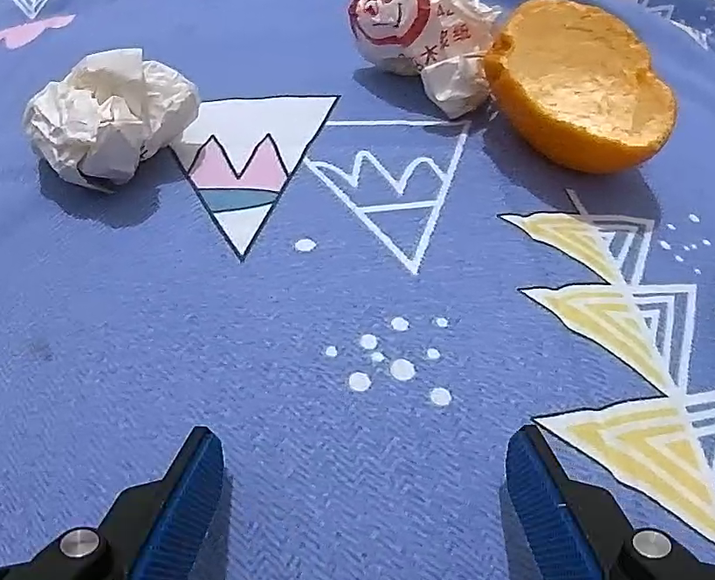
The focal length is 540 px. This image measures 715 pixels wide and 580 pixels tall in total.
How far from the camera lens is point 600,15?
21.2cm

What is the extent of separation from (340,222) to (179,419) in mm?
88

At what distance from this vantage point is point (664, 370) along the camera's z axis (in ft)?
0.50

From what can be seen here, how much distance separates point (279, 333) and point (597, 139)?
133mm

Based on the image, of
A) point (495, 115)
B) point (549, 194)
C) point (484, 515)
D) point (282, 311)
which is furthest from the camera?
point (495, 115)

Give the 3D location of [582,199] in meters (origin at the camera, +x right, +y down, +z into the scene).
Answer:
(0.091, -0.038, 0.204)

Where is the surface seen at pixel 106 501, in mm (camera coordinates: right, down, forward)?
(-64, 54, 120)

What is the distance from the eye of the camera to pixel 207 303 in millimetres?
161

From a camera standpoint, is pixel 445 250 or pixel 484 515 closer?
pixel 484 515

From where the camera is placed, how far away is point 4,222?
181mm

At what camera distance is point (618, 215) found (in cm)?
20.1

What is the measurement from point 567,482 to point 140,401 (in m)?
0.11

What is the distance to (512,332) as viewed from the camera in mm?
160

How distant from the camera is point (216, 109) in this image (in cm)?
23.4

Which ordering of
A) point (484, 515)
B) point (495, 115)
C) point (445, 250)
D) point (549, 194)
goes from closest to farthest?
point (484, 515) → point (445, 250) → point (549, 194) → point (495, 115)

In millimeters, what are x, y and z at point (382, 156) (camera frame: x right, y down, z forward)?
(10, -54, 214)

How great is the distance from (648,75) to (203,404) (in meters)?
0.21

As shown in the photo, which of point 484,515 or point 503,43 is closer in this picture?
point 484,515

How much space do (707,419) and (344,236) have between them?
136mm

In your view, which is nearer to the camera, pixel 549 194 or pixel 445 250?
pixel 445 250

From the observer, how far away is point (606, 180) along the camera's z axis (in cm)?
21.4

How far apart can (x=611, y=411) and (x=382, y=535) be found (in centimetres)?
7.6

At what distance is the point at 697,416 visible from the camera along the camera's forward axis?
0.14 m
